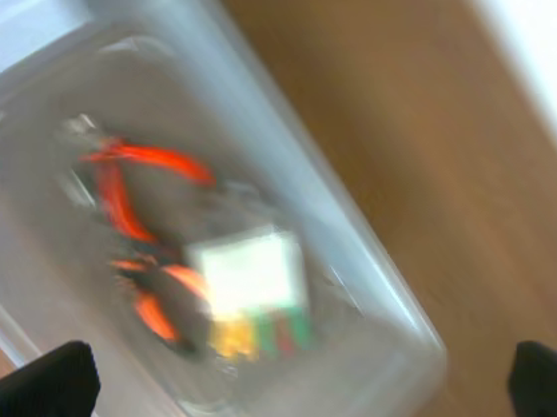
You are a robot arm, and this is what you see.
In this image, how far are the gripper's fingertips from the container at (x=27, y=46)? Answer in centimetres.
28.1cm.
